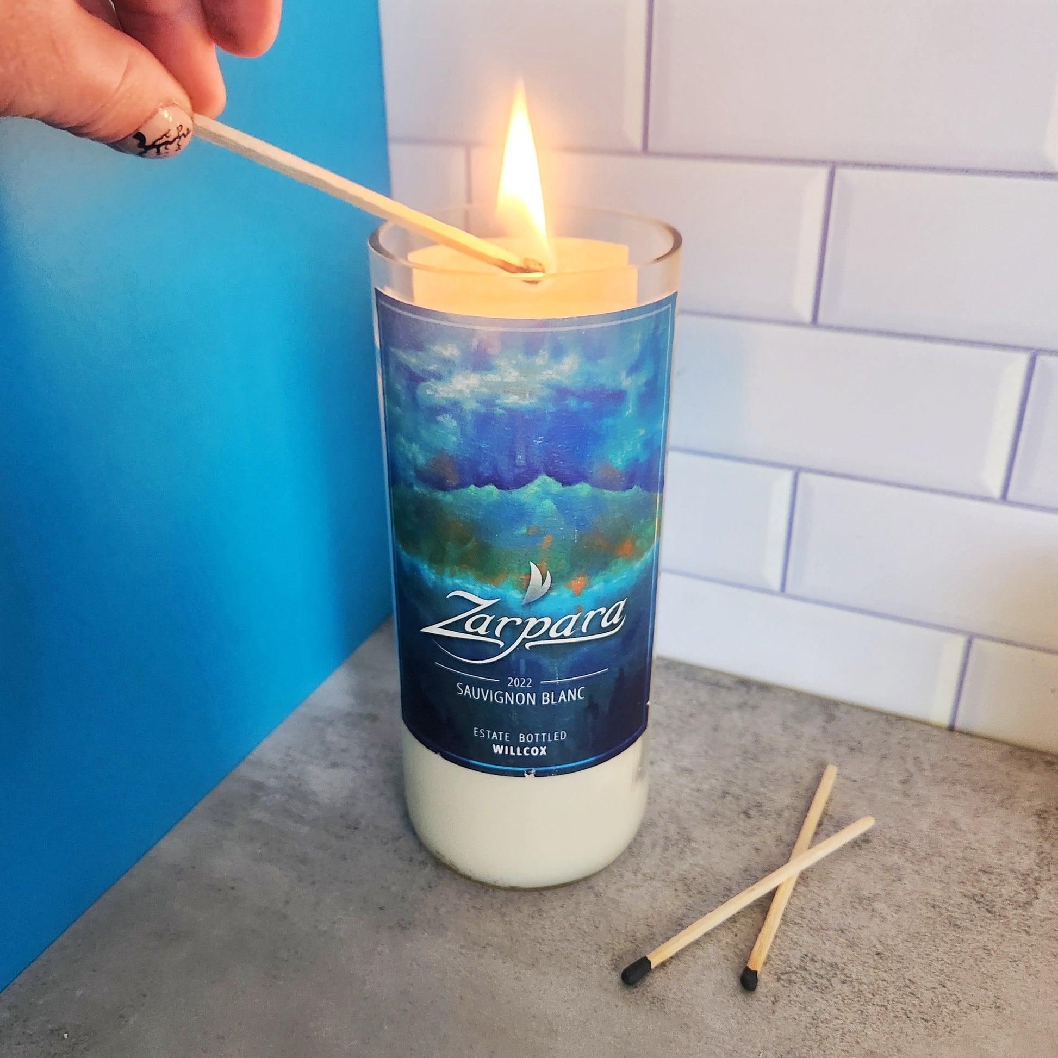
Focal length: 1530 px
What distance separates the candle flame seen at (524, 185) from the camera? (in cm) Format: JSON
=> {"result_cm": 37.5}
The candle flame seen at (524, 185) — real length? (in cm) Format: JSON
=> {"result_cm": 4.7}
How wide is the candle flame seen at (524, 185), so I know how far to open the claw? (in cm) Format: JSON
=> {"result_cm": 1.1}
